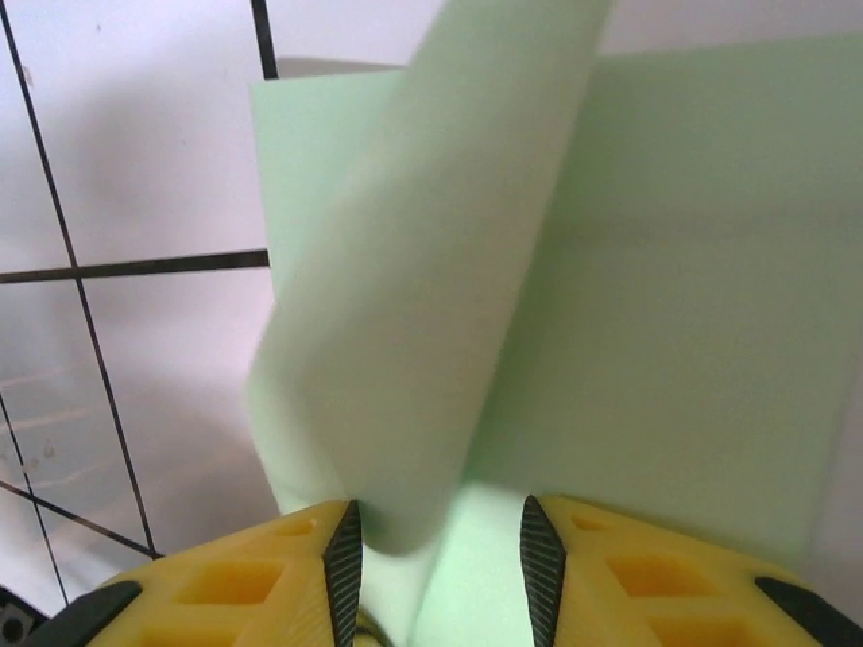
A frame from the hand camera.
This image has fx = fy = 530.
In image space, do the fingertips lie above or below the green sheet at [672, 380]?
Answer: below
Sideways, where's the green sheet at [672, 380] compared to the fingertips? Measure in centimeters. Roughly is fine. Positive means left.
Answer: -3
